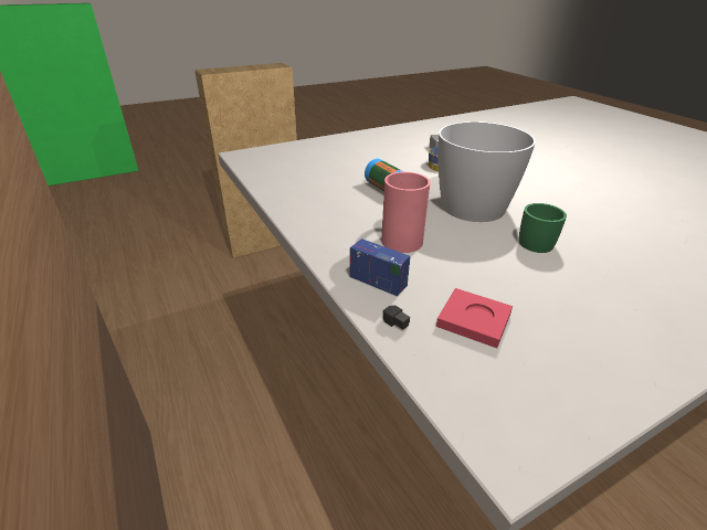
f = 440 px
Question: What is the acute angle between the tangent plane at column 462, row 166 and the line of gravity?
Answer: about 6 degrees

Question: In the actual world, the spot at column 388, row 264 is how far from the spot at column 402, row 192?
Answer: about 115 mm

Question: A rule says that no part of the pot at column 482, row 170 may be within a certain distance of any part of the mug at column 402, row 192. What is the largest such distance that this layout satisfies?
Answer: about 77 mm

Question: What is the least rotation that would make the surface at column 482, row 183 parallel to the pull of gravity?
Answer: about 9 degrees

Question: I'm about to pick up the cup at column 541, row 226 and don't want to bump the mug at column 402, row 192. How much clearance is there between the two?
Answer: about 148 mm

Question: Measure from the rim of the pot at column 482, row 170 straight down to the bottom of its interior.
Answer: about 127 mm

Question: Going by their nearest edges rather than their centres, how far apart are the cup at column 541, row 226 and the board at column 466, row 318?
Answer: about 163 mm

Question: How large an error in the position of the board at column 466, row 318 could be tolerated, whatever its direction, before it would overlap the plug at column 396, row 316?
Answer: about 32 mm

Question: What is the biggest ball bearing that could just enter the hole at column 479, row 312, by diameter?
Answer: about 34 mm

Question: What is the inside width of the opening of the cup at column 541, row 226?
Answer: about 53 mm

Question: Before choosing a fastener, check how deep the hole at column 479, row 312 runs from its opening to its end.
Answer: about 4 mm

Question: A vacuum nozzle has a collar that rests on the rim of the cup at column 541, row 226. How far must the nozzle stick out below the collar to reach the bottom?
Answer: about 54 mm

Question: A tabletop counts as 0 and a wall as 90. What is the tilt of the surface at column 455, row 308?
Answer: about 0 degrees

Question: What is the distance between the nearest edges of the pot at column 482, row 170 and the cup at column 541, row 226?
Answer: about 45 mm

